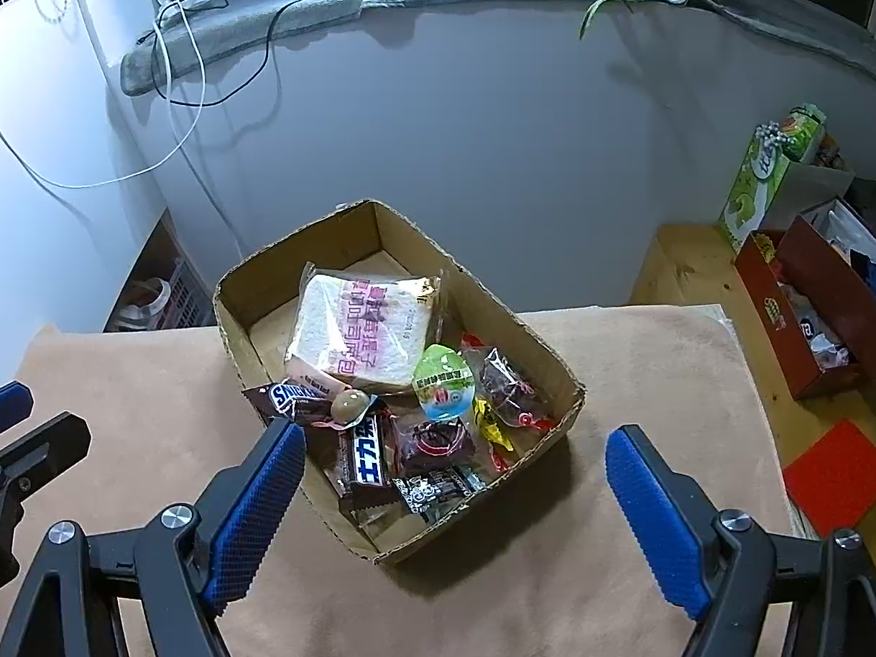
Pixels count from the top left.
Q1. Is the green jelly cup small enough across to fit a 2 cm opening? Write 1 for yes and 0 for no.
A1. 0

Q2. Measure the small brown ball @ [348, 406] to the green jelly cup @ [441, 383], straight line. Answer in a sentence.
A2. The distance from the small brown ball to the green jelly cup is 6.5 cm.

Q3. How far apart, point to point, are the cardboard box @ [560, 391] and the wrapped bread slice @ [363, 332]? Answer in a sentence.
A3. The real-world distance between the cardboard box and the wrapped bread slice is approximately 14.3 cm.

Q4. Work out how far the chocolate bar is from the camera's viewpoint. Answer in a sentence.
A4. The chocolate bar has a depth from the camera of 27.0 cm.

